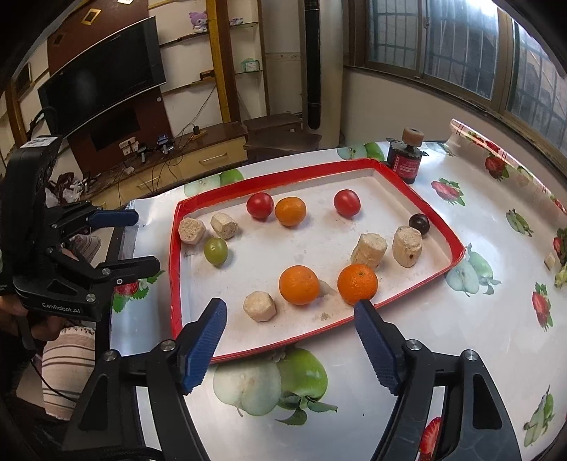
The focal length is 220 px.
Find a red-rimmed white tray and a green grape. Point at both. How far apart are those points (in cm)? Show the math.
Red-rimmed white tray: at (174, 255), depth ≈ 20.5 cm
Green grape: at (215, 251), depth ≈ 21.1 cm
Difference in the image plane ≈ 4.5 cm
Depth difference = 21.1 - 20.5 = 0.6 cm
Total distance = √(difference in the image plane² + depth difference²) = √(4.5² + 0.6²) = 4.5 cm
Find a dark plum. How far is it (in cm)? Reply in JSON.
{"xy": [419, 222], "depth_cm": 22.7}
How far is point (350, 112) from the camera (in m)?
1.733
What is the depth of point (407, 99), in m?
1.127
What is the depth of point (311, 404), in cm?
13.5
